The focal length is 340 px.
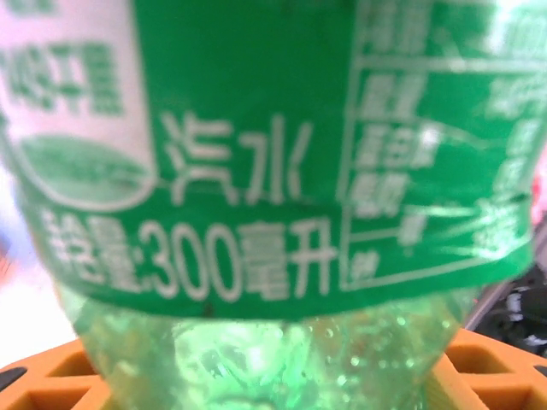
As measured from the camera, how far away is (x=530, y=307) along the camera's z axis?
404 millimetres

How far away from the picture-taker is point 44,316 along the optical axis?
22.9 centimetres

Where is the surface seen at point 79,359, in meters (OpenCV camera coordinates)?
(-0.039, 0.032, 0.068)

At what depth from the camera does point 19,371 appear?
63mm

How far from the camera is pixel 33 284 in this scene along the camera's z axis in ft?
0.760

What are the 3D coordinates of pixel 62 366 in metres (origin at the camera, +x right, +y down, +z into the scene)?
(-0.040, 0.031, 0.065)

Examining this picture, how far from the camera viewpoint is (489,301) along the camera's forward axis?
418mm

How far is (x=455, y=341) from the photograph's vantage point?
0.235 feet

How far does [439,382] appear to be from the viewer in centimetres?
5.7

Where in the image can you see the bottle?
(257, 170)

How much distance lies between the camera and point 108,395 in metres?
0.056
